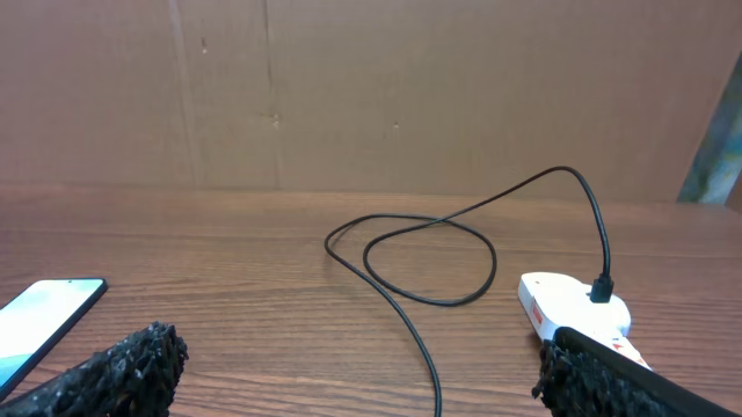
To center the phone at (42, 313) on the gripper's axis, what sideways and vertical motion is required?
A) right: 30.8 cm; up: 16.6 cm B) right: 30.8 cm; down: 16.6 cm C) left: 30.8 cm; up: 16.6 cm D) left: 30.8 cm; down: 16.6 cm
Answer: D)
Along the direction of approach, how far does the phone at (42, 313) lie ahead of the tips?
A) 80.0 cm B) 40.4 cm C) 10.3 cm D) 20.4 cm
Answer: D)
